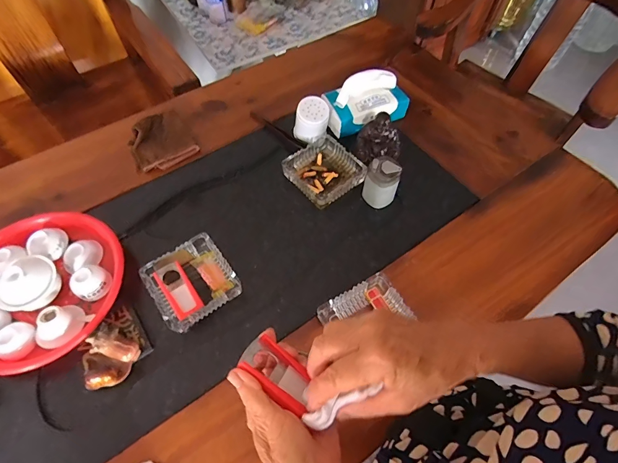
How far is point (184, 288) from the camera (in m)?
0.545
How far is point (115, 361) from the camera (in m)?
0.473
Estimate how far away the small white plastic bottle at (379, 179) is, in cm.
63.2
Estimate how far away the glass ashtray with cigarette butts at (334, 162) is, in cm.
67.7
